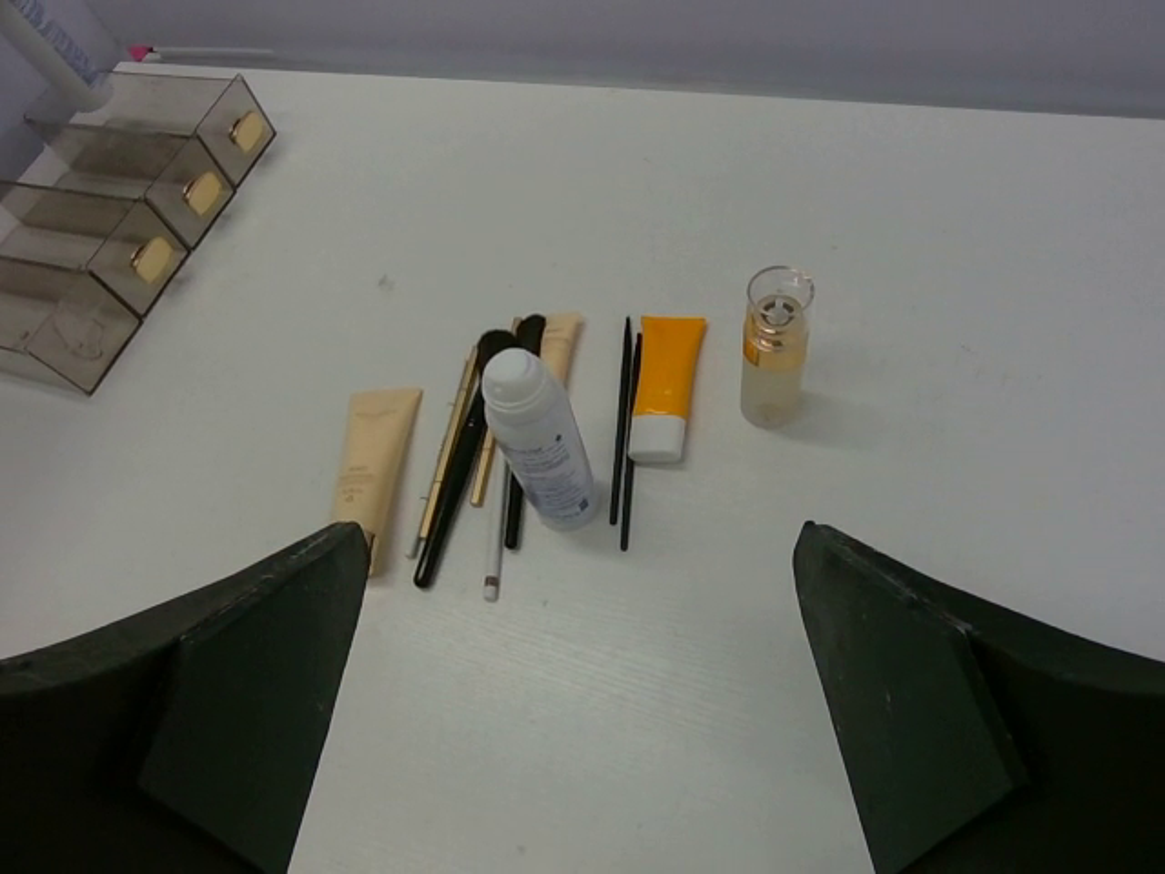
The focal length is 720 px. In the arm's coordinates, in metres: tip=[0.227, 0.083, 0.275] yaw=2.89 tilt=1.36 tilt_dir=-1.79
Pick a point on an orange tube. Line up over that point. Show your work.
Orange tube: at (668, 381)
Where the gripper would land: (663, 716)
Error right in the picture ≈ 0.014 m
Error up in the picture ≈ 0.205 m
Picture right, in the arm's axes = (cos(yaw), sin(yaw)) = (cos(2.89), sin(2.89)) = (-0.969, 0.249)
Picture up, in the arm's axes = (-sin(yaw), cos(yaw)) = (-0.249, -0.969)
Move = error right × picture right + error up × picture up = 0.014 × (-0.969, 0.249) + 0.205 × (-0.249, -0.969) = (-0.065, -0.195) m
Target = tip + move = (0.227, 0.083) + (-0.065, -0.195) = (0.162, -0.112) m
Distance to move = √((-0.065)² + (-0.195)²) = 0.206 m
Lined up to begin with (within 0.02 m)? 0.206 ≥ 0.02, so no
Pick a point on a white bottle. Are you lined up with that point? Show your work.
White bottle: at (541, 439)
Where the gripper would land: (663, 716)
Error right in the picture ≈ -0.047 m
Error up in the picture ≈ 0.115 m
Picture right, in the arm's axes = (cos(yaw), sin(yaw)) = (cos(2.89), sin(2.89)) = (-0.969, 0.249)
Picture up, in the arm's axes = (-sin(yaw), cos(yaw)) = (-0.249, -0.969)
Move = error right × picture right + error up × picture up = -0.047 × (-0.969, 0.249) + 0.115 × (-0.249, -0.969) = (0.017, -0.123) m
Target = tip + move = (0.227, 0.083) + (0.017, -0.123) = (0.244, -0.040) m
Distance to move = √(0.017² + (-0.123)²) = 0.124 m
Lined up (within 0.02 m)? 0.124 ≥ 0.02, so no
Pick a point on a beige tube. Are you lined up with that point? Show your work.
Beige tube: at (374, 467)
Where the gripper would land: (663, 716)
Error right in the picture ≈ -0.180 m
Error up in the picture ≈ 0.154 m
Picture right, in the arm's axes = (cos(yaw), sin(yaw)) = (cos(2.89), sin(2.89)) = (-0.969, 0.249)
Picture up, in the arm's axes = (-sin(yaw), cos(yaw)) = (-0.249, -0.969)
Move = error right × picture right + error up × picture up = -0.180 × (-0.969, 0.249) + 0.154 × (-0.249, -0.969) = (0.136, -0.194) m
Target = tip + move = (0.227, 0.083) + (0.136, -0.194) = (0.363, -0.111) m
Distance to move = √(0.136² + (-0.194)²) = 0.237 m
Lined up (within 0.02 m)? 0.237 ≥ 0.02, so no
